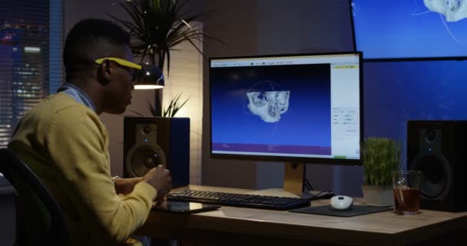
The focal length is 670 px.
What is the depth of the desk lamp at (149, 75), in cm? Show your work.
Endpoints: (133, 77), (164, 77)
Actual size ≈ 12.4 cm
Size in the image = 164 − 133 = 31 px
Distance = focal length × actual size ÷ size in the image = 670 × 12.4 ÷ 31 = 268.0 cm
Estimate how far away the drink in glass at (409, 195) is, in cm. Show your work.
Endpoints: (407, 170), (407, 214)
Actual size ≈ 13.1 cm
Size in the image = 214 − 170 = 44 px
Distance = focal length × actual size ÷ size in the image = 670 × 13.1 ÷ 44 = 199.5 cm
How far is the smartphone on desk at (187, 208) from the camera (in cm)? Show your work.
Endpoints: (155, 205), (216, 209)
Actual size ≈ 19.3 cm
Size in the image = √((216 − 155)² + (209 − 205)²) = 61 px
Distance = focal length × actual size ÷ size in the image = 670 × 19.3 ÷ 61 = 212.0 cm
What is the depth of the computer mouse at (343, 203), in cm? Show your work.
Endpoints: (330, 202), (353, 202)
Actual size ≈ 7.0 cm
Size in the image = 353 − 330 = 23 px
Distance = focal length × actual size ÷ size in the image = 670 × 7.0 ÷ 23 = 203.9 cm
